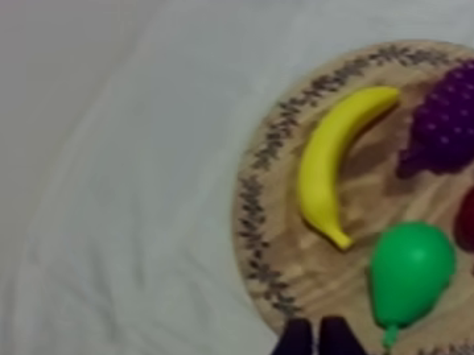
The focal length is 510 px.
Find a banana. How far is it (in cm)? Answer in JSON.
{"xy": [370, 102], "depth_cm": 45.6}
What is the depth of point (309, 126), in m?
0.492
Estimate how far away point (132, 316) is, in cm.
49.5
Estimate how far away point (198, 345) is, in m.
0.467
